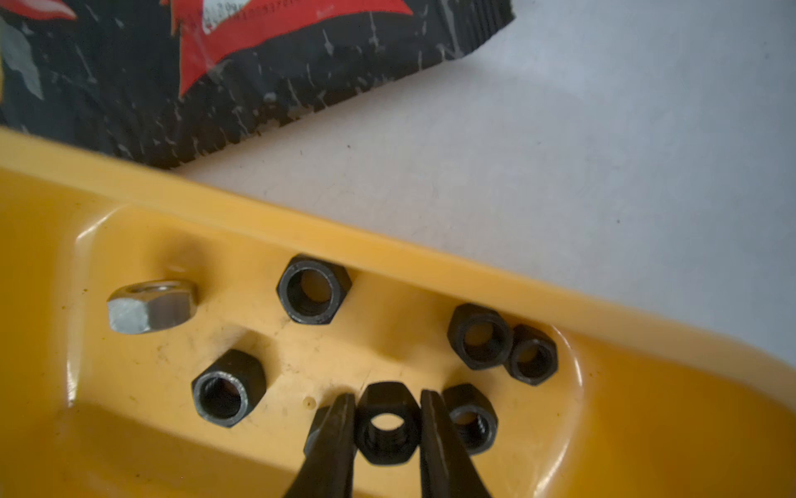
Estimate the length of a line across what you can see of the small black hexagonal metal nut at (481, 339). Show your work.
Physical size ≈ 2.4 cm
Opposite edges: (448, 329), (511, 348)
Size in pixels = √((511 − 448)² + (348 − 329)²) = 66 px
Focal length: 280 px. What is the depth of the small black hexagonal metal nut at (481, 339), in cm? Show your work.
Distance from the camera = focal length × physical size / size in pixels = 280 × 2.4 / 66 = 10.2 cm
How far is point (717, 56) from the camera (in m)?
0.10
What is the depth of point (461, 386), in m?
0.11
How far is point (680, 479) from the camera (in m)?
0.08
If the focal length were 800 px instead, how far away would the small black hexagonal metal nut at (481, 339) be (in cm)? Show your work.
Distance from the camera = focal length × physical size / size in pixels = 800 × 2.4 / 66 = 29.1 cm
